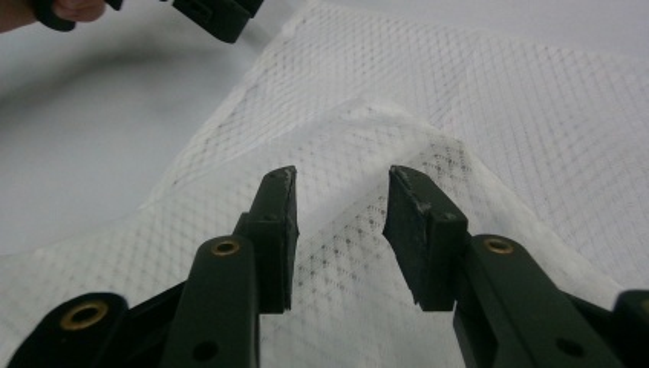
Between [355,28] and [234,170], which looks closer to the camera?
[234,170]

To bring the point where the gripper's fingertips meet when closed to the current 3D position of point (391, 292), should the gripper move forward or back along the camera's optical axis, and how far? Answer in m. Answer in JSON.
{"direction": "forward", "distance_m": 0.037}

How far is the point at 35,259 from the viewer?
194 millimetres

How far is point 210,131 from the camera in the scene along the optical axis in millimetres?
219

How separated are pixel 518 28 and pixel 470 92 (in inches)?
2.63

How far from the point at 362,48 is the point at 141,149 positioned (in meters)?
0.166

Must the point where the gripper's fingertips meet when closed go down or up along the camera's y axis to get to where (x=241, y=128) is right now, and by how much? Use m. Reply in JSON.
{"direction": "up", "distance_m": 0.042}

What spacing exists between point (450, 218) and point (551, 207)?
0.114 metres

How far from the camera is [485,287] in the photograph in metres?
0.062

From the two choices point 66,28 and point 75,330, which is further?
point 66,28

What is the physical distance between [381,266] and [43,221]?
20.9 centimetres

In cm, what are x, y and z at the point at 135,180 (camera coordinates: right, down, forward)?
(-11.9, -0.2, 20.9)

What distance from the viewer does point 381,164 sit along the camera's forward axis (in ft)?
0.605

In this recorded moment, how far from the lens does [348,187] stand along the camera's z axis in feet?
0.592

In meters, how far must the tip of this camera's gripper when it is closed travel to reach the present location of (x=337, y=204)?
0.064

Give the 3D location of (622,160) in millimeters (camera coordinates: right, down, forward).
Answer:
(146, -11, 162)

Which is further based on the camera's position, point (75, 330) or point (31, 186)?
point (31, 186)

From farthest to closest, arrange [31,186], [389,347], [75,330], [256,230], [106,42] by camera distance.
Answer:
[106,42] > [31,186] > [389,347] > [256,230] > [75,330]

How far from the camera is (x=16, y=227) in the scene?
0.683 feet

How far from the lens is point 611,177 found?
158mm

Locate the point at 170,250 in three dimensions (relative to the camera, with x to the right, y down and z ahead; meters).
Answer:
(-0.083, 0.036, 0.180)

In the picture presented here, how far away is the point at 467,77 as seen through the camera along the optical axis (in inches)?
8.07

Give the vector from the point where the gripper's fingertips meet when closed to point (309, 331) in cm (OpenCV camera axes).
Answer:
(-1.5, 5.9, 3.4)

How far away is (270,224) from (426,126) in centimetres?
14.4

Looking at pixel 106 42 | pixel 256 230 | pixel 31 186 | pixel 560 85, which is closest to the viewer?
pixel 256 230

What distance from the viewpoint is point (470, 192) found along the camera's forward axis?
0.548 ft

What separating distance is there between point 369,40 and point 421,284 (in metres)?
0.201
